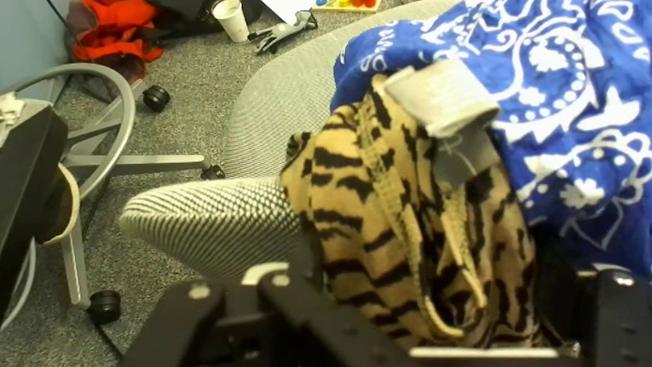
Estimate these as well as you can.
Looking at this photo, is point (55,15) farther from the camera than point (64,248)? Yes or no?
Yes.
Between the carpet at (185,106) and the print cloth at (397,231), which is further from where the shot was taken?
The carpet.
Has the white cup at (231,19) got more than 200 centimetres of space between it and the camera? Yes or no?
No.
